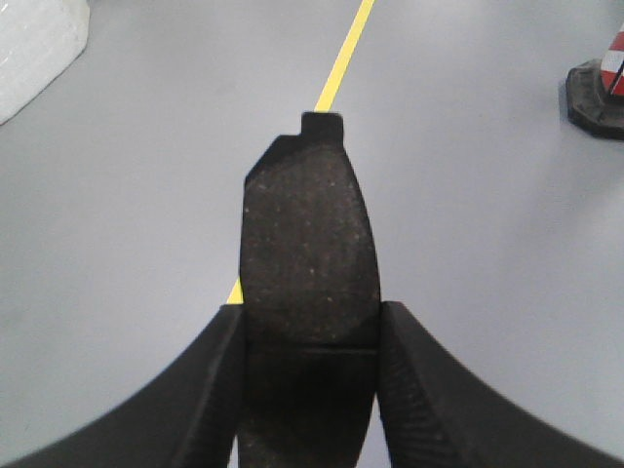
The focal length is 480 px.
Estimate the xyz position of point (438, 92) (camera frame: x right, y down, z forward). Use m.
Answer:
(0.456, -0.457, 1.744)

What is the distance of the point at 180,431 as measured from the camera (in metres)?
0.07

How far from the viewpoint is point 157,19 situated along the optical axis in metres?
2.33

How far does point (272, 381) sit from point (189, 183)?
149.1 cm

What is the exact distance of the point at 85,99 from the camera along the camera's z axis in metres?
1.96

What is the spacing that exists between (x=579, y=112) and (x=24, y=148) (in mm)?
1913

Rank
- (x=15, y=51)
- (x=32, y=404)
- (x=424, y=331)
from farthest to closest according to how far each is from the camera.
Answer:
(x=15, y=51), (x=32, y=404), (x=424, y=331)

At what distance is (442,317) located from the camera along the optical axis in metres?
1.16

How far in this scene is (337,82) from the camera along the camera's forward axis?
1.84 m

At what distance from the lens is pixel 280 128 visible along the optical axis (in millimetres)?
1693

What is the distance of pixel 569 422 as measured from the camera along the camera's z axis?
38.98 inches

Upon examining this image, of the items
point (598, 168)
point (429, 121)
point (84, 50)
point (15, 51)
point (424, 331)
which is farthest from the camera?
point (84, 50)

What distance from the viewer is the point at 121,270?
135.2 cm

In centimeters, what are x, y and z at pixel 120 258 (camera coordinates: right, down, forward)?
(-54.8, 11.6, 138.1)

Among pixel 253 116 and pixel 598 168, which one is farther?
pixel 253 116

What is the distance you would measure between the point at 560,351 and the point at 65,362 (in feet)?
3.82

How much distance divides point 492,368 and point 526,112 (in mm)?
934

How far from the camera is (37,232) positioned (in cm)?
148.5

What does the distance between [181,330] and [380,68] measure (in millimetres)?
1242

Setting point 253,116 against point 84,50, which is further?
point 84,50

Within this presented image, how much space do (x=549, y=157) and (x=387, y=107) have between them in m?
0.55

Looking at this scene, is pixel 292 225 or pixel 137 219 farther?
pixel 137 219

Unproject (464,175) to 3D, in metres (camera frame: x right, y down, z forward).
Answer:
(0.462, -0.132, 1.462)
